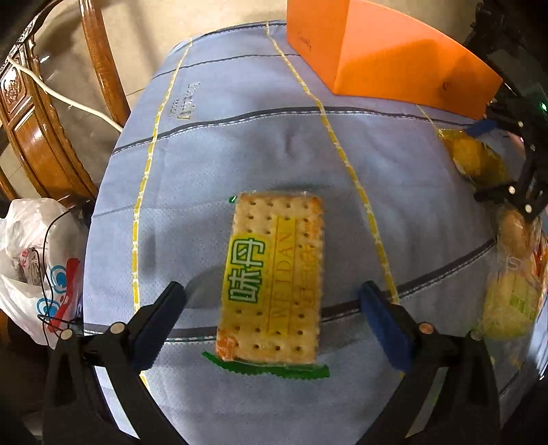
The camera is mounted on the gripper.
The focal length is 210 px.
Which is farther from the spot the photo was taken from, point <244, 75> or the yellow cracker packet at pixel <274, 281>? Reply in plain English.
Looks like point <244, 75>.
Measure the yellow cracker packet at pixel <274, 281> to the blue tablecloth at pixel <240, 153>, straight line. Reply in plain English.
It comes to 10.4 centimetres.
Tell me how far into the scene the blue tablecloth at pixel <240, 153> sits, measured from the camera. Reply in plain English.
It's 15.9 centimetres away.
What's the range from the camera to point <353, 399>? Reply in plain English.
Estimated at 8.9 centimetres.
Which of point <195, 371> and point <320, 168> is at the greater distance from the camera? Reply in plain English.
The farther one is point <320, 168>.
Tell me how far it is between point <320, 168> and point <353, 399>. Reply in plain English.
I get 16.5 centimetres.
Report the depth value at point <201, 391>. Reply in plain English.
Approximately 9.1 centimetres.
